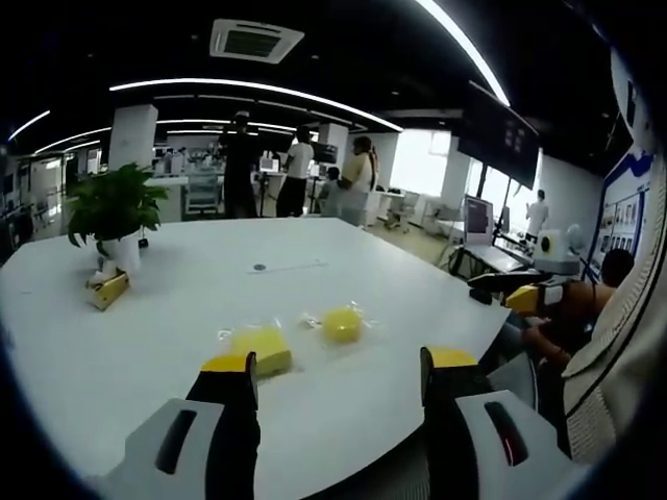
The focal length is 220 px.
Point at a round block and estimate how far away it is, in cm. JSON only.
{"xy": [342, 324], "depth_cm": 43.2}
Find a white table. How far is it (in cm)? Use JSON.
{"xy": [156, 313], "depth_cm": 36.4}
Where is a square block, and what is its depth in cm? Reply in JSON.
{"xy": [262, 345], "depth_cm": 33.1}
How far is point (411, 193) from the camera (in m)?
4.742
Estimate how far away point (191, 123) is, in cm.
429.2
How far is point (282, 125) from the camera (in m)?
5.806
